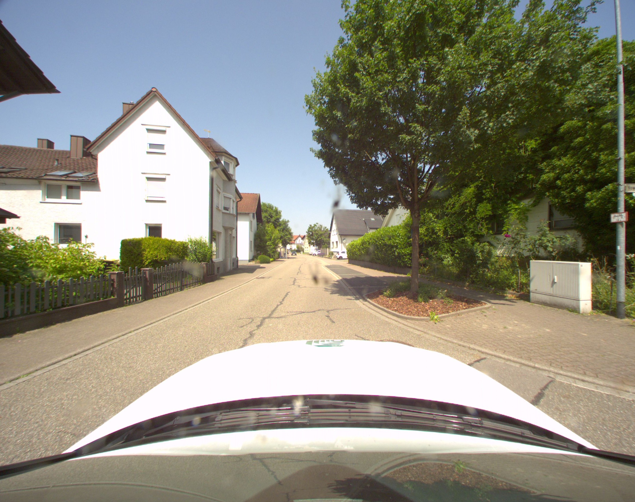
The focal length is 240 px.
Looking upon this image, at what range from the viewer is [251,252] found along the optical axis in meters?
32.5

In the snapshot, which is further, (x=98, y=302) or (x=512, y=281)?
(x=512, y=281)

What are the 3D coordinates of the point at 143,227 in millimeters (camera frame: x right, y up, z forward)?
(-9409, 1136, 12553)

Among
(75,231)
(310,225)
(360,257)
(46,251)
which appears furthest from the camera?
(310,225)

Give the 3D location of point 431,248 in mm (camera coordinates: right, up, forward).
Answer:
(5894, 57, 12805)

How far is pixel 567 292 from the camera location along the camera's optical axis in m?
5.74

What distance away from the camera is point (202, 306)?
7133 millimetres

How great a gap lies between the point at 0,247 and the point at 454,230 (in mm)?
14646

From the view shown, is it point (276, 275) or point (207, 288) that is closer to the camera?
point (207, 288)

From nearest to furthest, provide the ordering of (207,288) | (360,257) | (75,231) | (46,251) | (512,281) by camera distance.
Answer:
(46,251), (512,281), (207,288), (75,231), (360,257)

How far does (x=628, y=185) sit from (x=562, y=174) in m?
2.92

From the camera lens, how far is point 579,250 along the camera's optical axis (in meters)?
8.09

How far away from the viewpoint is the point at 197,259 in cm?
1186

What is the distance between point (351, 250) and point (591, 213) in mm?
20017

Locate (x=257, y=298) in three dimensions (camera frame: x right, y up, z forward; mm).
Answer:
(-2151, -1621, 7981)

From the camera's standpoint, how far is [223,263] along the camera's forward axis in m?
16.3

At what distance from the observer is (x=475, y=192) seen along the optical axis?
36.4ft

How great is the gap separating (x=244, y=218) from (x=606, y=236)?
97.2 feet

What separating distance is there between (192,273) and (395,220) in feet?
75.5

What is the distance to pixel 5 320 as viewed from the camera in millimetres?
4368

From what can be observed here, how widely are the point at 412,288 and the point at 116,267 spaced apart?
8.60m

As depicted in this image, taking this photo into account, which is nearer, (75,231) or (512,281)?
(512,281)

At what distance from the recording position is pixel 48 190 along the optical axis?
12.0 metres
